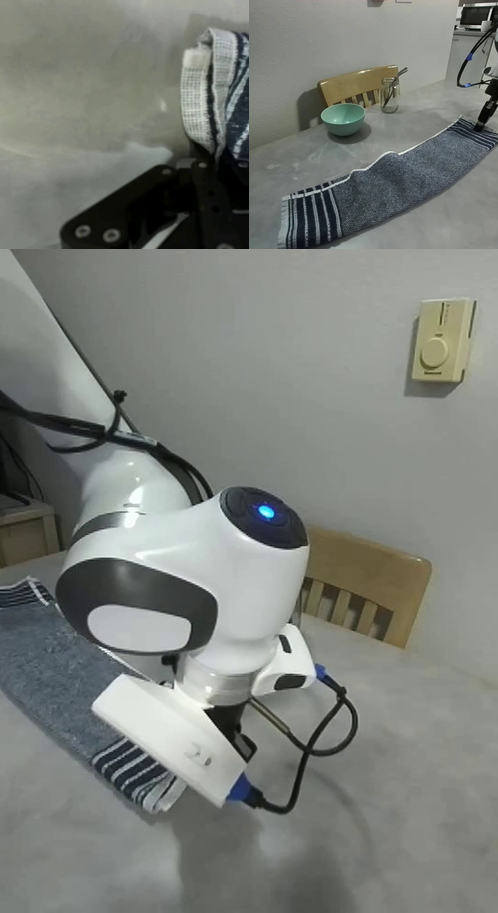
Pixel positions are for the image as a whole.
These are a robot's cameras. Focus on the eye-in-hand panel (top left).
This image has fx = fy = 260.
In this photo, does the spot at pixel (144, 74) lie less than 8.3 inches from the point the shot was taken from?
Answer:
Yes
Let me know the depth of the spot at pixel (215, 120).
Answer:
6 inches
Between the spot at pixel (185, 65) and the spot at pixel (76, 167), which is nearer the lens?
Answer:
The spot at pixel (185, 65)
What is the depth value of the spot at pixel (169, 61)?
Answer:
6 inches
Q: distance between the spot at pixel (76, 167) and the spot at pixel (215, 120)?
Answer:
3 inches
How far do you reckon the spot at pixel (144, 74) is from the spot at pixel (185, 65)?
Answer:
1 inch
